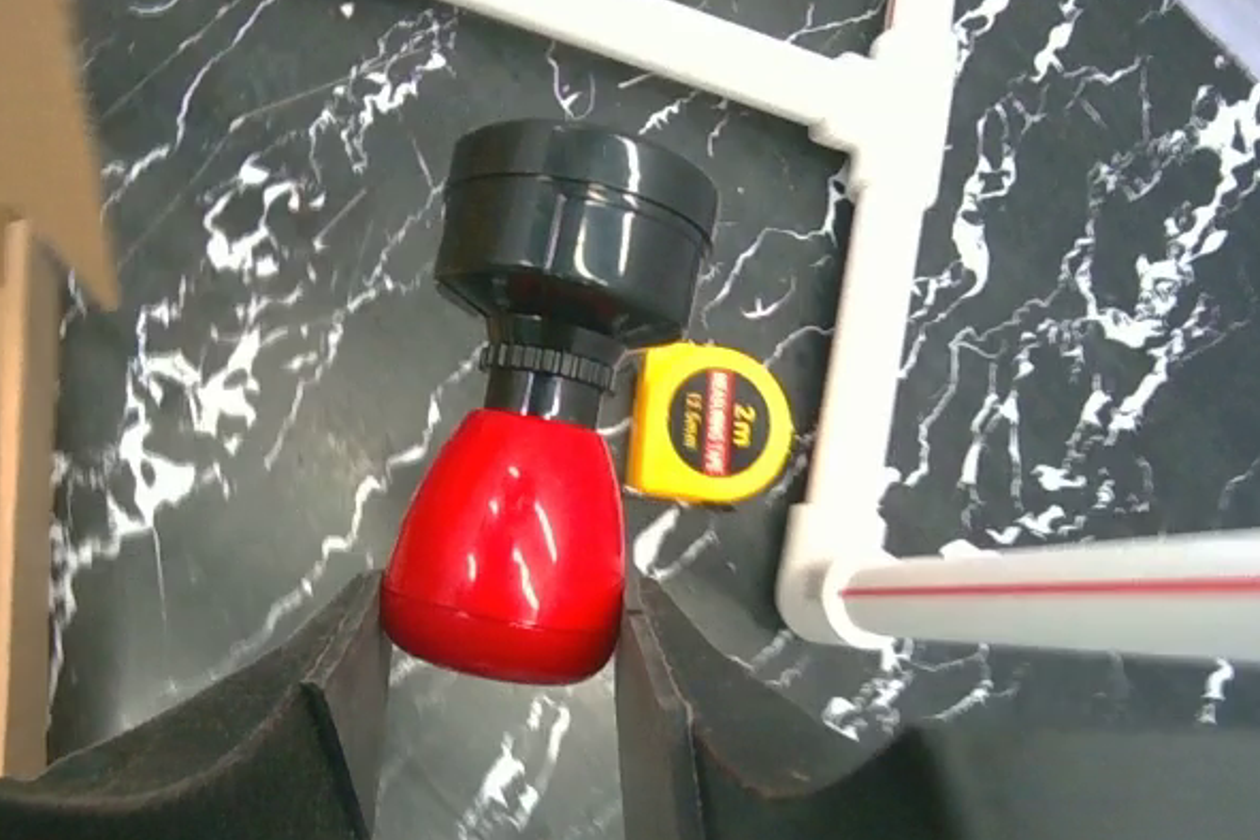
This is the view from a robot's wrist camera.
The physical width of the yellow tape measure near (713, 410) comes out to 60 millimetres.
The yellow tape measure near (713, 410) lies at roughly 333 millimetres from the camera.
